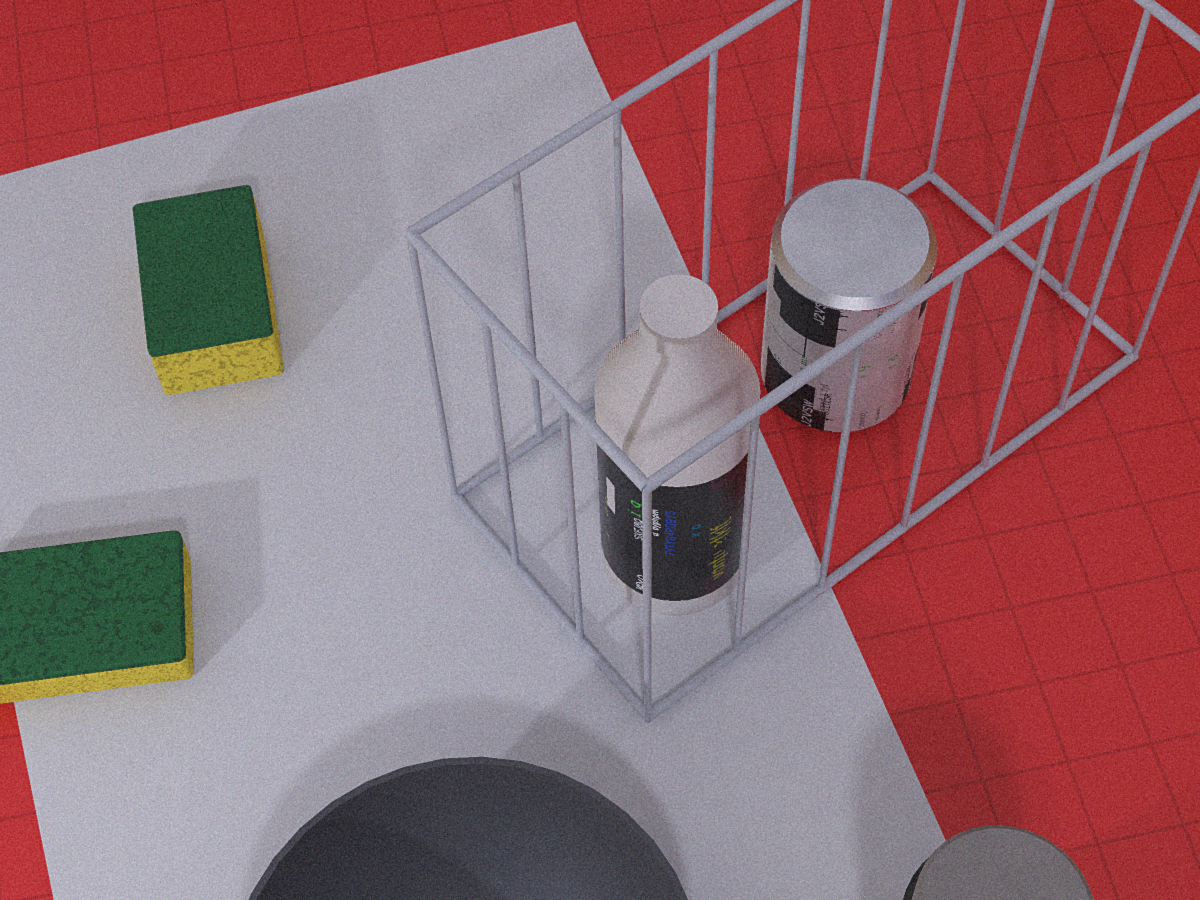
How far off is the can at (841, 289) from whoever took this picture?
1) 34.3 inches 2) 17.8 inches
1) 34.3 inches
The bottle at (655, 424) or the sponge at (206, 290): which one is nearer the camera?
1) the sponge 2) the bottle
2) the bottle
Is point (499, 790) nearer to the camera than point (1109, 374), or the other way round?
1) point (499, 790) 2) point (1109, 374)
1) point (499, 790)
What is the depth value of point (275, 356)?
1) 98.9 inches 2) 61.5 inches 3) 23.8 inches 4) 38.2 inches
4) 38.2 inches
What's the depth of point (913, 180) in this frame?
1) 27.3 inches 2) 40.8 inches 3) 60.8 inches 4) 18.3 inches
2) 40.8 inches
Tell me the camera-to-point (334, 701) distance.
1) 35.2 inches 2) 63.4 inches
1) 35.2 inches
